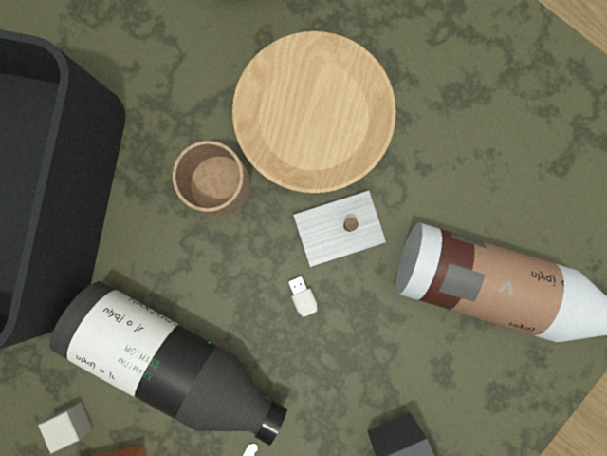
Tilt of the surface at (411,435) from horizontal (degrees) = 90
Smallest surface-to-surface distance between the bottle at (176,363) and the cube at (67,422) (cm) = 4.2
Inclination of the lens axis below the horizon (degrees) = 87
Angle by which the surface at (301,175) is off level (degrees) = 35
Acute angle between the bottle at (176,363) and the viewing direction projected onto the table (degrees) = 59
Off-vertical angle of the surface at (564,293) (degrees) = 75
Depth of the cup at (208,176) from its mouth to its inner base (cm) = 4.7
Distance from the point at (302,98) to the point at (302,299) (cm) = 17.2
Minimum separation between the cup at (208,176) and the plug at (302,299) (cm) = 7.5
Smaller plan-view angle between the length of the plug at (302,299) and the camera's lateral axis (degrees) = 66
